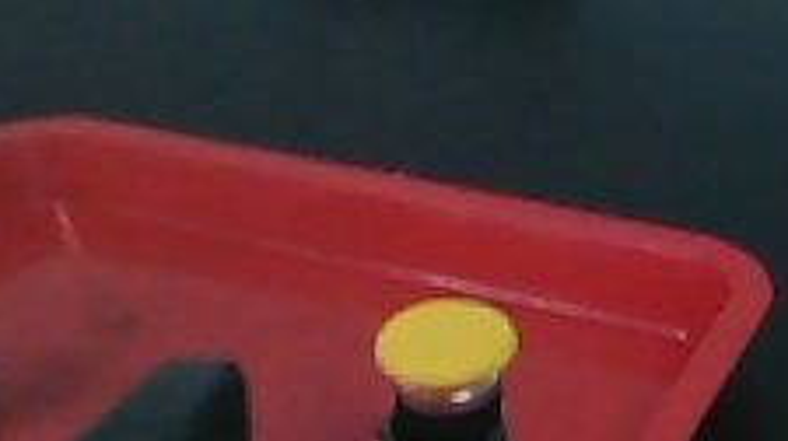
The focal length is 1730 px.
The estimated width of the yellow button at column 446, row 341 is 39 mm.
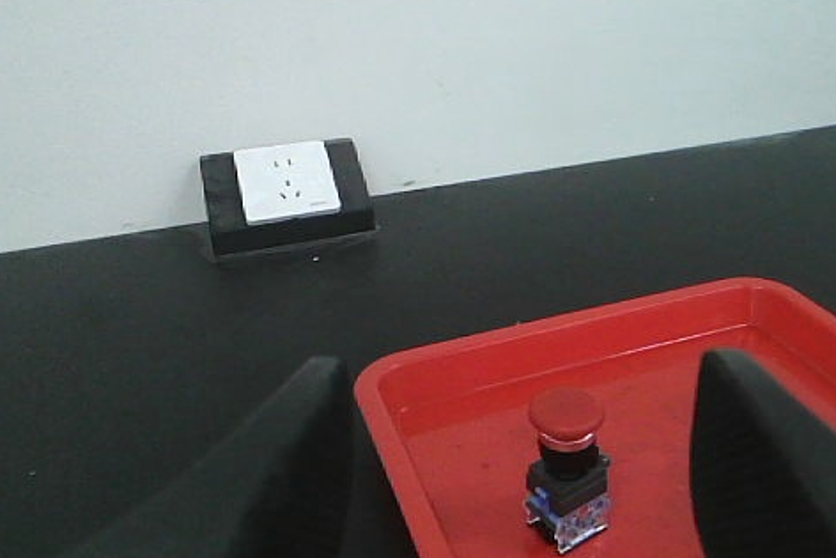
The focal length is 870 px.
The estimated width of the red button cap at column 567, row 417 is 36 mm.
